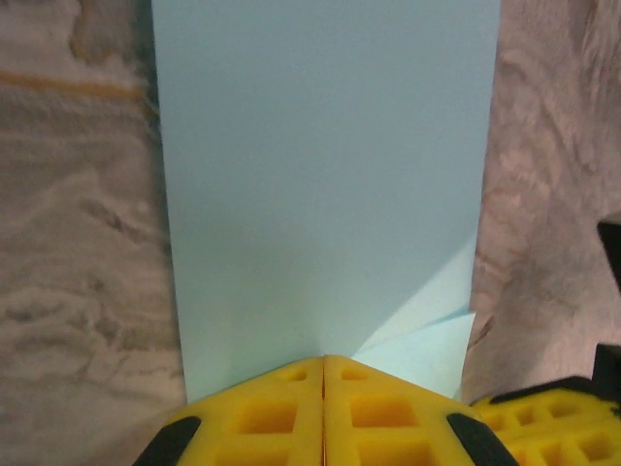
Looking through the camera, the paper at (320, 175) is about 8.8 centimeters away.
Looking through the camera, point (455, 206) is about 12.5 centimeters away.
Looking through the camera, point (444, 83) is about 11.4 centimeters away.
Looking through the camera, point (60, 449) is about 6.2 centimeters away.
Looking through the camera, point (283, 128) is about 8.1 centimeters away.
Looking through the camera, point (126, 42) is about 6.1 centimeters away.
